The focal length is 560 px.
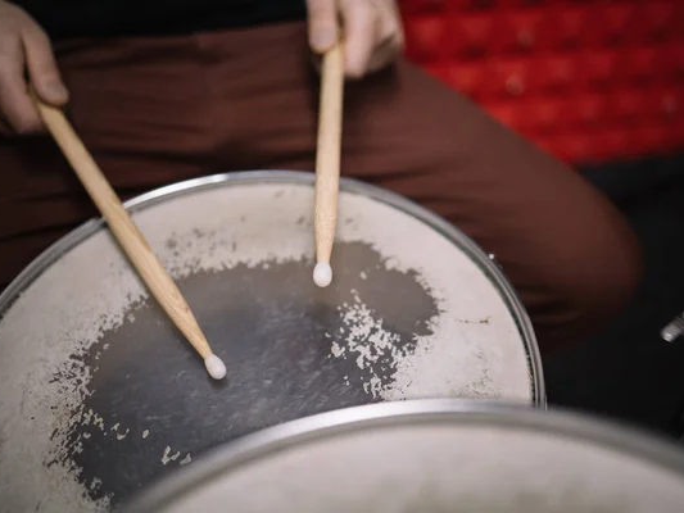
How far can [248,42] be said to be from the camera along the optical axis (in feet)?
2.50

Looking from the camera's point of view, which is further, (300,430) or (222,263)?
(222,263)

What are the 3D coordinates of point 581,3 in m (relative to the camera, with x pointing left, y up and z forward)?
(-0.50, 0.53, 1.15)

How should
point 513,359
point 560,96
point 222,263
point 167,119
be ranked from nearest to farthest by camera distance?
1. point 513,359
2. point 222,263
3. point 167,119
4. point 560,96

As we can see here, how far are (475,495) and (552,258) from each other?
18.0 inches

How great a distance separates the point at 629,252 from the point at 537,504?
1.70 feet

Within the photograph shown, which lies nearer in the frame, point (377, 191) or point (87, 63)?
point (377, 191)

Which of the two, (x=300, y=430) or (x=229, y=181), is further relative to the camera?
(x=229, y=181)

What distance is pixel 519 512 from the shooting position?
0.94 feet

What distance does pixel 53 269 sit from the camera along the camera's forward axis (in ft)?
1.70

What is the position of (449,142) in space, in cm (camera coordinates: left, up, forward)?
(-14, 15, 73)

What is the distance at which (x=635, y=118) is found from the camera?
4.39 feet

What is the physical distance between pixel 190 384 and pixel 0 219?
35cm

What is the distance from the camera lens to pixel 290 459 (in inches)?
11.1

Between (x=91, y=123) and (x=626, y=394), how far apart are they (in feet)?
3.17

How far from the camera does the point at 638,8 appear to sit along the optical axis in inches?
46.2

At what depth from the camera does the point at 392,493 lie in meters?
0.29

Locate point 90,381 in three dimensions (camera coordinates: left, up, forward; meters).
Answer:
(0.21, -0.10, 0.46)

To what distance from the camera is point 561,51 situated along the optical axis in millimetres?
1221

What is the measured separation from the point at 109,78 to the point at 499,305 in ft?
1.92

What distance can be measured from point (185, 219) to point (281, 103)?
0.82 feet

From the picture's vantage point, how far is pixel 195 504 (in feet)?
0.89

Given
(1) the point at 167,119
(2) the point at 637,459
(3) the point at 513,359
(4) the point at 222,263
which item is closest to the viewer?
(2) the point at 637,459
